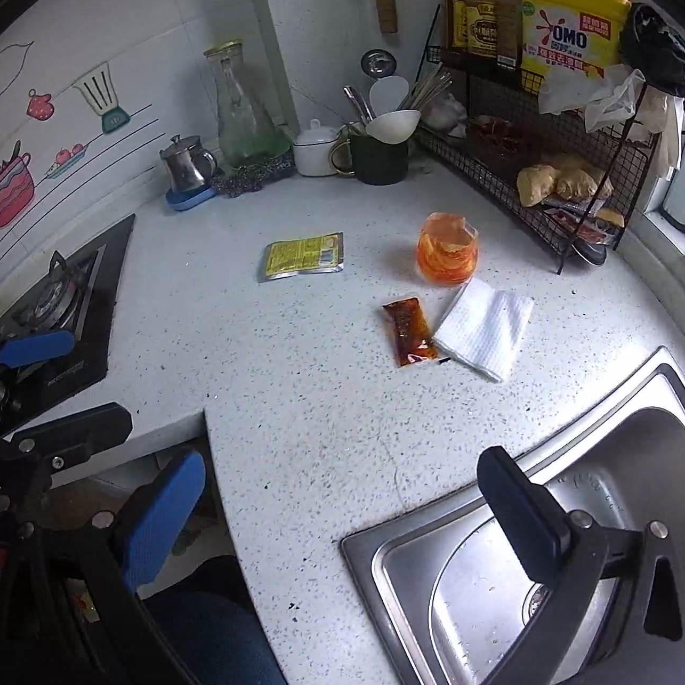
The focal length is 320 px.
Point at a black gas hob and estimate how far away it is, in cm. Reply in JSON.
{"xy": [74, 298], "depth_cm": 40.5}
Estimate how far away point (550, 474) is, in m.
0.212
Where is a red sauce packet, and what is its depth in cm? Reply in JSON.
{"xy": [414, 346], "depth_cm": 28.4}
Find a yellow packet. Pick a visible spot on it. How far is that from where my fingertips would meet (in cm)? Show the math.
Where the fingertips would meet: pixel (345, 443), depth ≈ 12.9 cm
Yellow packet: pixel (311, 255), depth ≈ 36.5 cm
Forward = object depth − fingertip depth = 36.5 − 12.9 = 23.6 cm
Right of the fingertips ≈ -3.8 cm
Down from the fingertips ≈ -15.3 cm
Total distance = √(forward² + right² + down²) = √(23.6² + (-3.8)² + (-15.3)²) = 28.4 cm
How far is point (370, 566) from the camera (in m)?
0.196
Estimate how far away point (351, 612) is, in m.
0.181
